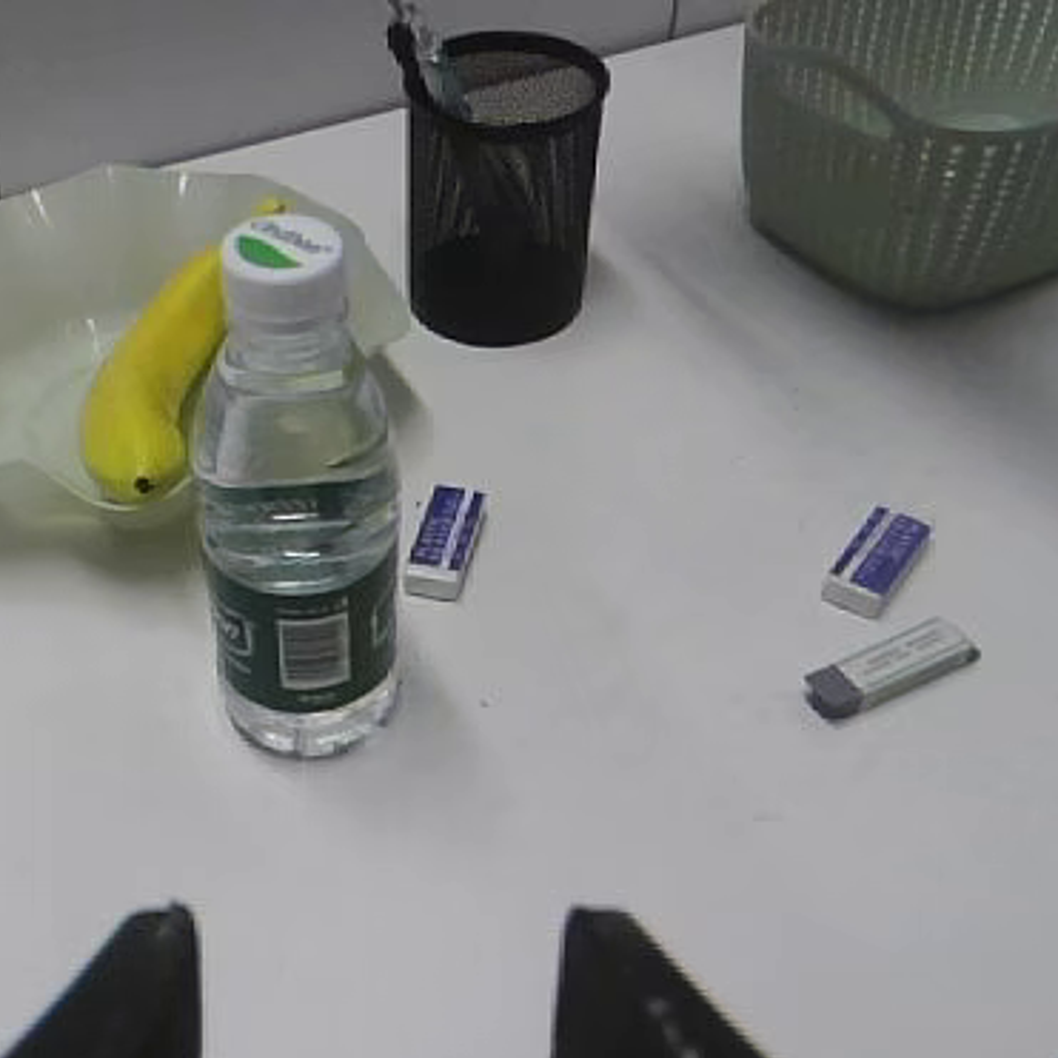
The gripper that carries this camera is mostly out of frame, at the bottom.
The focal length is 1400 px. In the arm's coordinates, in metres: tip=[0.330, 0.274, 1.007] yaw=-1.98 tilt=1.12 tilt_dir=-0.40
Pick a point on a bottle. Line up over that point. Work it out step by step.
Bottle: at (300, 514)
Where the gripper would land: below the image
Error right in the image ≈ -0.016 m
Error up in the image ≈ 0.213 m
Image right, in the arm's axes = (cos(yaw), sin(yaw)) = (cos(-1.98), sin(-1.98)) = (-0.398, -0.917)
Image up, in the arm's axes = (-sin(yaw), cos(yaw)) = (0.917, -0.398)
Move = error right × image right + error up × image up = -0.016 × (-0.398, -0.917) + 0.213 × (0.917, -0.398) = (0.202, -0.070) m
Goal = tip + move = (0.330, 0.274) + (0.202, -0.070) = (0.532, 0.204) m
Distance to move = √(0.202² + (-0.070)²) = 0.214 m
Lined up before moving (within 0.02 m)? 0.214 ≥ 0.02, so no
